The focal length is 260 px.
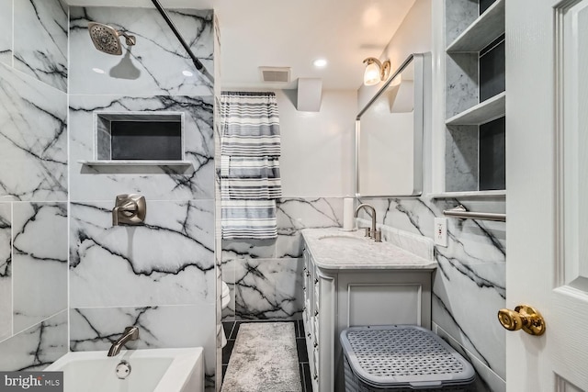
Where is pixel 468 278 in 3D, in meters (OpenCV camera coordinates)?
(0.69, 0.33, 1.01)

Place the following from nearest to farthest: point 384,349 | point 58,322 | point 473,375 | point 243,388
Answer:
point 473,375 < point 384,349 < point 58,322 < point 243,388

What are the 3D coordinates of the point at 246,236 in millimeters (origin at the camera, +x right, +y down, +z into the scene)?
(-453, 387, 2461)

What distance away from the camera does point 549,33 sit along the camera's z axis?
0.53 metres

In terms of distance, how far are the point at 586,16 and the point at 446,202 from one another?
2.59ft

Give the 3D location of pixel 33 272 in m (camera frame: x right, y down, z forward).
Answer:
(-1.14, 0.33, 1.13)

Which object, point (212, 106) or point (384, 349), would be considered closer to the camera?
point (384, 349)

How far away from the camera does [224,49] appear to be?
190cm

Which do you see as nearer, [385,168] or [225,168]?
[385,168]

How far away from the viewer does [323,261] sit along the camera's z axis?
127 cm

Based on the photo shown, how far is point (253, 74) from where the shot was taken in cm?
229

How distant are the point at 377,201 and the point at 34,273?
6.90 ft

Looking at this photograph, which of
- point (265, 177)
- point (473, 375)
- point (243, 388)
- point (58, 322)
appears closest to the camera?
point (473, 375)

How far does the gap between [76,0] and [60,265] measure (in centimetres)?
134

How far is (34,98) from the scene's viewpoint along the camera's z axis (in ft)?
3.71

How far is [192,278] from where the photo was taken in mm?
1372

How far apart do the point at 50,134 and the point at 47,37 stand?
448mm

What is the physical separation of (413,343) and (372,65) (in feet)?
5.85

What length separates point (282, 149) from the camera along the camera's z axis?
2.59m

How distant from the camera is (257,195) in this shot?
2463 mm

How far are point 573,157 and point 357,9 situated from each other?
4.62ft

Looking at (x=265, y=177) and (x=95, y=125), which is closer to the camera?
(x=95, y=125)

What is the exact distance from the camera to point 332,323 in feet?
3.95
